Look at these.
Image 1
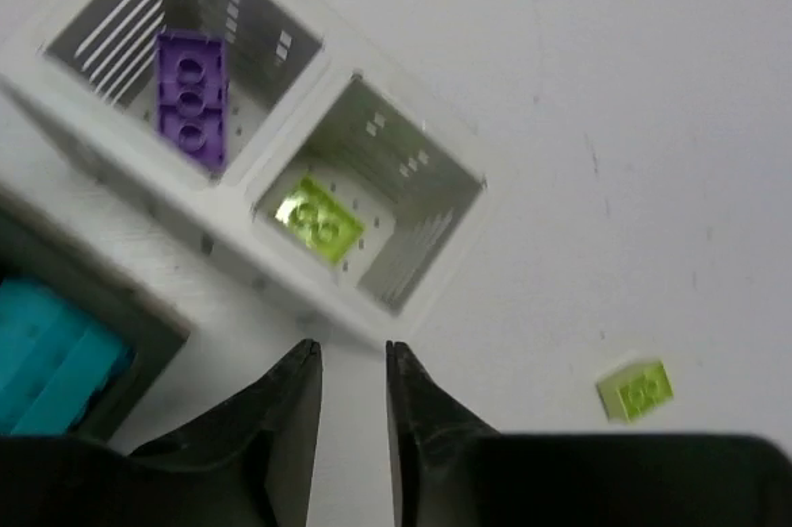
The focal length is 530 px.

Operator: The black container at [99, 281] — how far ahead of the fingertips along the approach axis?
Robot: 0.042m
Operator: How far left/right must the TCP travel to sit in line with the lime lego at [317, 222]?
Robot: 0.029m left
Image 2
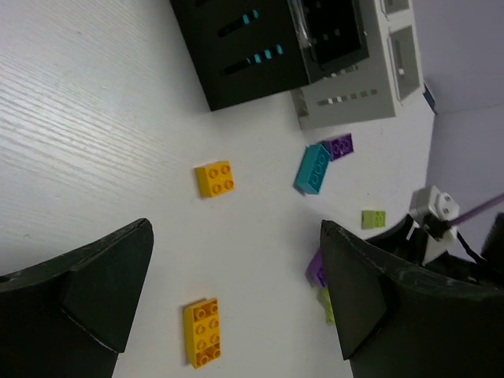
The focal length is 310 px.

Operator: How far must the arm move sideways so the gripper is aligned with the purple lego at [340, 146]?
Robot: 0.147m right
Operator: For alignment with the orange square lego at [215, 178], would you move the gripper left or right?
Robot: Left
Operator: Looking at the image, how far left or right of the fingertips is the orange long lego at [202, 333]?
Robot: 0.038m left
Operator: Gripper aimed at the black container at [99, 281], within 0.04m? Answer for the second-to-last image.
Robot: No
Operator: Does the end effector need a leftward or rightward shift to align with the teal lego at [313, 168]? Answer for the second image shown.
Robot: Right
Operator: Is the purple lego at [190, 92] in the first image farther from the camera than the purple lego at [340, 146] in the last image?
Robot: No
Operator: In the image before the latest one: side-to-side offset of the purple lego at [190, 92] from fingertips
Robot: 0.083m left
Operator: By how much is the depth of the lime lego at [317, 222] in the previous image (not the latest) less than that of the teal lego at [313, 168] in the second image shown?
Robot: 0.099m
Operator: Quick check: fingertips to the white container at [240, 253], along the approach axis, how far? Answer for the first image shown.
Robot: 0.063m
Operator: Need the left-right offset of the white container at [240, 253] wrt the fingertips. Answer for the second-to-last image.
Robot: 0.047m left
